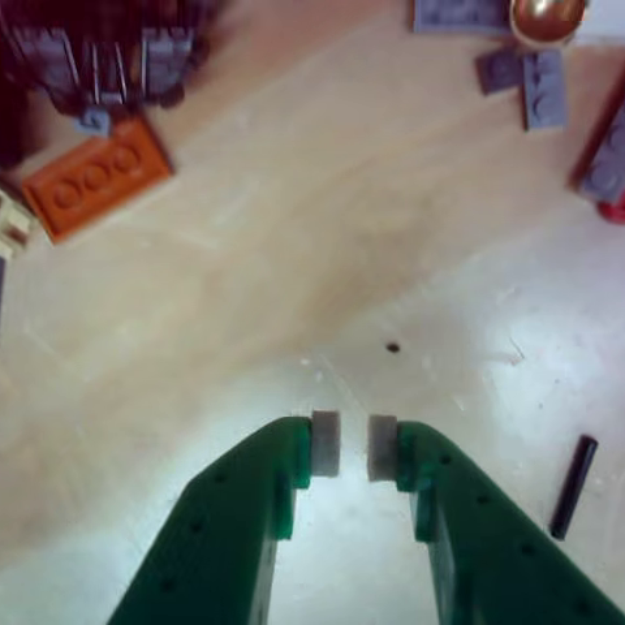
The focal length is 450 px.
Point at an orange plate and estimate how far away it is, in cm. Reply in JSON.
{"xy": [99, 177], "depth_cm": 18.6}
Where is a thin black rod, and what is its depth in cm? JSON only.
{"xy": [573, 486], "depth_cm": 18.2}
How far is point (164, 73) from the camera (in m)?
0.17
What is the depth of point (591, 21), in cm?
17.2
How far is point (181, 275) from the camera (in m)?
0.19
